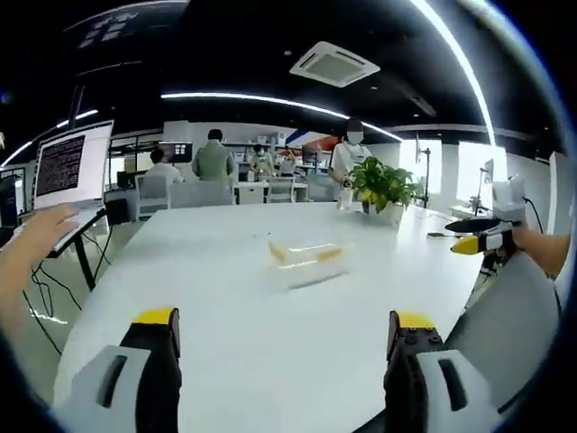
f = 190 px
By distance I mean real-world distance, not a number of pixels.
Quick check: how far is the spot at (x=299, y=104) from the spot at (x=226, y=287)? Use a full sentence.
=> The real-world distance between the spot at (x=299, y=104) and the spot at (x=226, y=287) is approximately 5185 mm.
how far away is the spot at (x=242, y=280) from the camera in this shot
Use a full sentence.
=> The spot at (x=242, y=280) has a depth from the camera of 369 mm.
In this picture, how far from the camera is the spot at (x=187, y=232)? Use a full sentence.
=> The spot at (x=187, y=232) is at a depth of 638 mm.
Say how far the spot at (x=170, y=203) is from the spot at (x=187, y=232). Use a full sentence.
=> The estimated distance from the spot at (x=187, y=232) to the spot at (x=170, y=203) is 821 mm.
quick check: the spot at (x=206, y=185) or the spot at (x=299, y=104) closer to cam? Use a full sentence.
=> Looking at the spot at (x=206, y=185) and the spot at (x=299, y=104), what sits nearer the lens is the spot at (x=206, y=185).
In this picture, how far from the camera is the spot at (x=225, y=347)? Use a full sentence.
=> The distance between the lens and the spot at (x=225, y=347) is 203 mm.
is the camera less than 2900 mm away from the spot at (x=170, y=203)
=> yes
